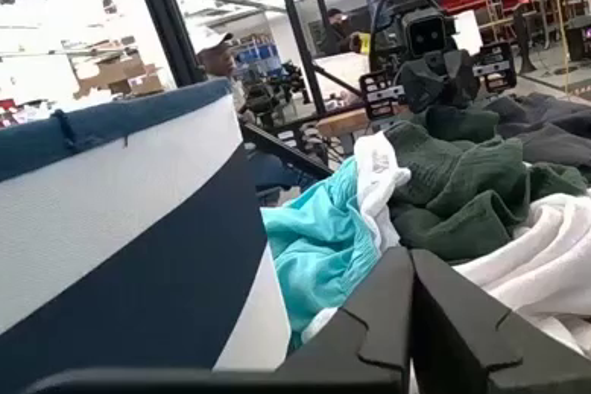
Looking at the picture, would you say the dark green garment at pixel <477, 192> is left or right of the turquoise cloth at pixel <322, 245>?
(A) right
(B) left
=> A
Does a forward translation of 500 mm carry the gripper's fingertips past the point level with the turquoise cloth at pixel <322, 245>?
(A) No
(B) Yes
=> B
